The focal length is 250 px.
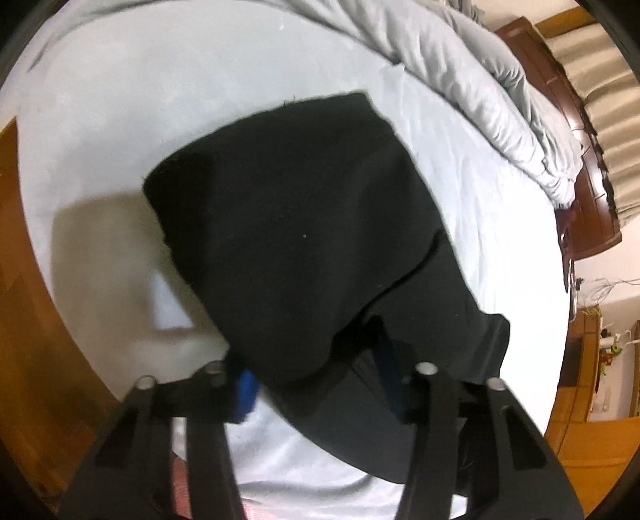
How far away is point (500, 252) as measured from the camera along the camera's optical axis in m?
0.320

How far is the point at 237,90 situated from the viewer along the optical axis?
0.135m

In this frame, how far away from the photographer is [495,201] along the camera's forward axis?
0.355 metres

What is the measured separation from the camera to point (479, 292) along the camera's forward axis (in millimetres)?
255

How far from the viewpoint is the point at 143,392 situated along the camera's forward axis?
57 mm

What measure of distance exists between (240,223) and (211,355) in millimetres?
67

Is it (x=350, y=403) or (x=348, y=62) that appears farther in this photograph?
(x=348, y=62)

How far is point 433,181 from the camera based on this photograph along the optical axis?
0.237m

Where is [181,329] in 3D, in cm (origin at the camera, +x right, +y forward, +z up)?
(-6.6, 10.4, -3.1)

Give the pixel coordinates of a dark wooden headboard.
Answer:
(592,180)

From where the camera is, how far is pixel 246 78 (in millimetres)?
140

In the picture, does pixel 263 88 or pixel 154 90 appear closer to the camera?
pixel 154 90

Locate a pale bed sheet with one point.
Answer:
(160, 80)

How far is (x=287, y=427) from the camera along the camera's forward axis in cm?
11.9

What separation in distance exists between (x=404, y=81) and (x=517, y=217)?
414 mm

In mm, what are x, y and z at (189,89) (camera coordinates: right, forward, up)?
(-87, 117, 118)

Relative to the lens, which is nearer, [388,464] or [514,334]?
[388,464]

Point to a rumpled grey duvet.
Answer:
[480, 80]

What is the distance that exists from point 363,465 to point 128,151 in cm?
24.7

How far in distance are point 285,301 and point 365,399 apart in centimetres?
8.1
